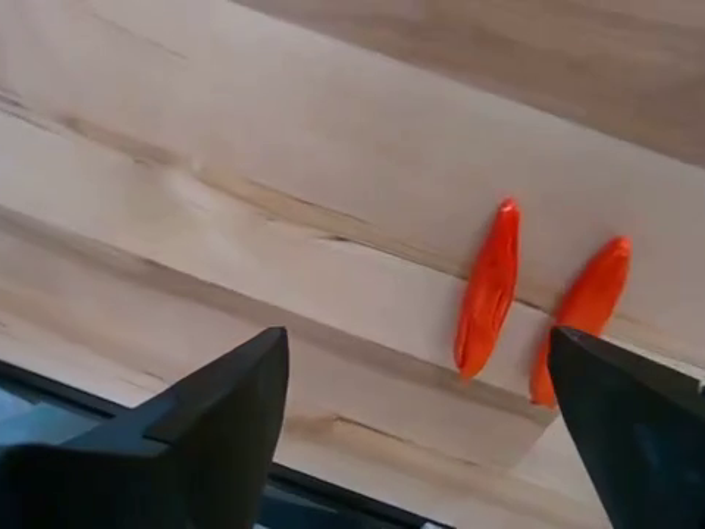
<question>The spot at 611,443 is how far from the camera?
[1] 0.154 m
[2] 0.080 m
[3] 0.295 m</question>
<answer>2</answer>
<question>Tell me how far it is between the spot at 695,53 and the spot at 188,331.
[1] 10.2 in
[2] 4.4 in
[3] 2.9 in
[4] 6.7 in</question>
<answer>4</answer>
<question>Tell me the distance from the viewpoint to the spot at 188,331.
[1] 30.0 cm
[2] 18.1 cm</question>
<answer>2</answer>
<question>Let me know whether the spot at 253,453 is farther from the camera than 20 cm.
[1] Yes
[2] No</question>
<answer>2</answer>
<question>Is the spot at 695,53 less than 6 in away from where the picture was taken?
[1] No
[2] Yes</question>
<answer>2</answer>
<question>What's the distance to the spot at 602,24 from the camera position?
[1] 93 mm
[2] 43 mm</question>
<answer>1</answer>
